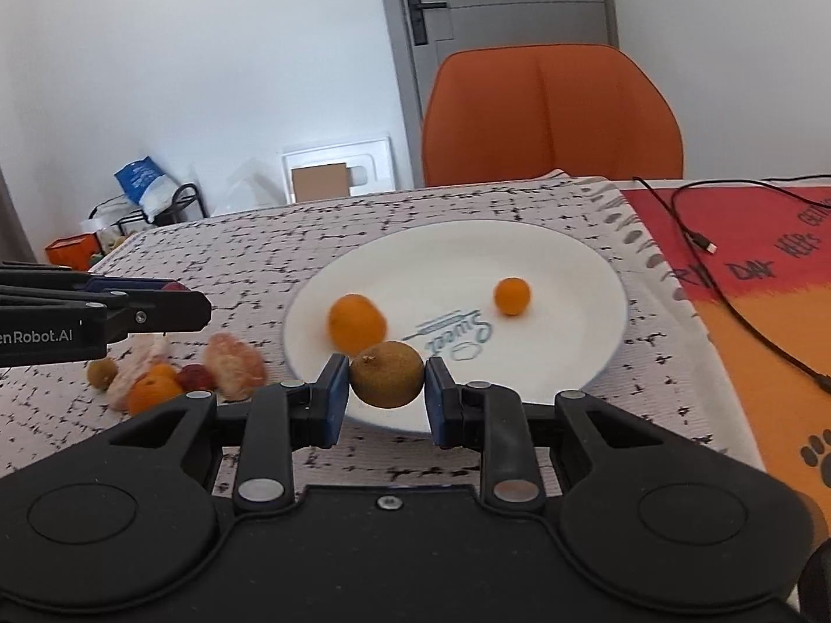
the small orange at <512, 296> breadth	26 mm.
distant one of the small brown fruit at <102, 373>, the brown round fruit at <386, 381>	The small brown fruit.
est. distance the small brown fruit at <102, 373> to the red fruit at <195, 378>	95 mm.
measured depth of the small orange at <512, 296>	270 mm.
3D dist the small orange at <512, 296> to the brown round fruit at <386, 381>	167 mm.
